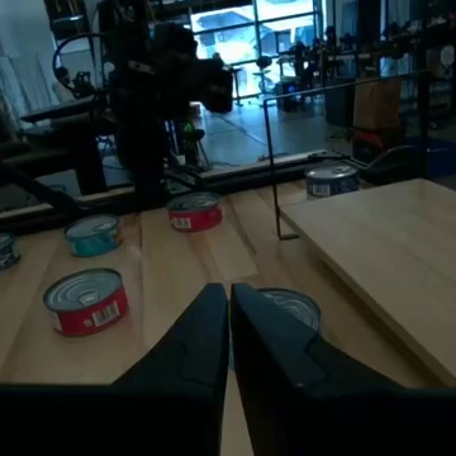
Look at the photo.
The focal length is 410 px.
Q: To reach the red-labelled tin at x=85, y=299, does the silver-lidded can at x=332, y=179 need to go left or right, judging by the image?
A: left
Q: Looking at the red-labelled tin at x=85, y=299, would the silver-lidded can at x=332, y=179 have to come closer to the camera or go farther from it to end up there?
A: closer
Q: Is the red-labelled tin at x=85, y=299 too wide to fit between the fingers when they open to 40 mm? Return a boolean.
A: True
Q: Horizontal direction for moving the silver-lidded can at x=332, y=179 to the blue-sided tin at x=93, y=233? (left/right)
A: left
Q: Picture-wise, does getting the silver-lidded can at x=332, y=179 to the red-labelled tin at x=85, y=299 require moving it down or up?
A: down
